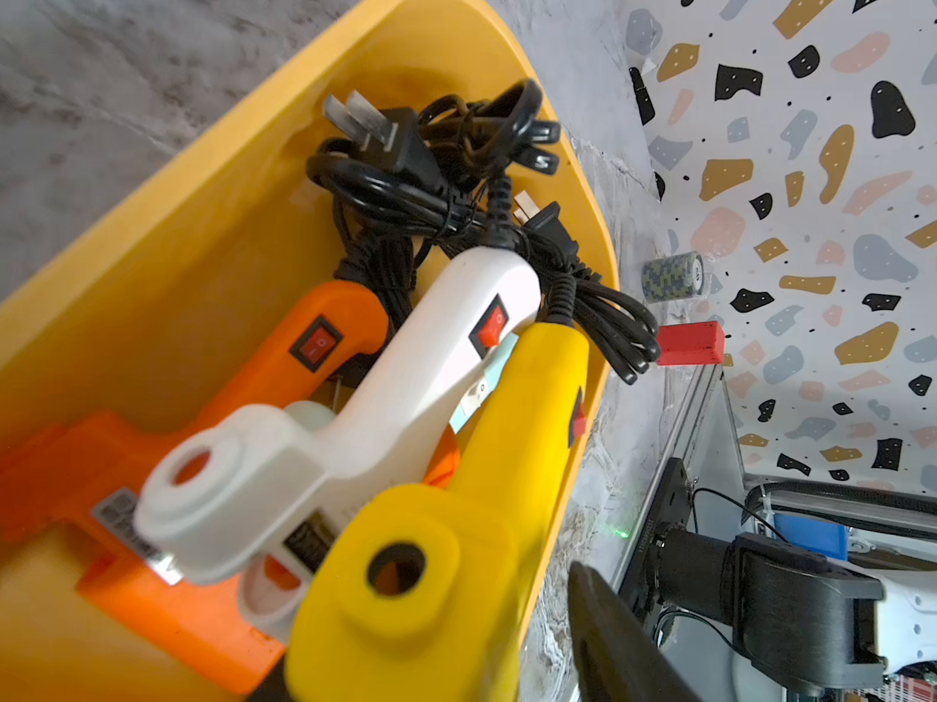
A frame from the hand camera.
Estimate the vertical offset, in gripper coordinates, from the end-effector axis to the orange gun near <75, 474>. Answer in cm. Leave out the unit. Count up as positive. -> 2.4
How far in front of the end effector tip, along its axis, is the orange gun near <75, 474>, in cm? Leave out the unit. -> 1.1
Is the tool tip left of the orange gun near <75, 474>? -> No.
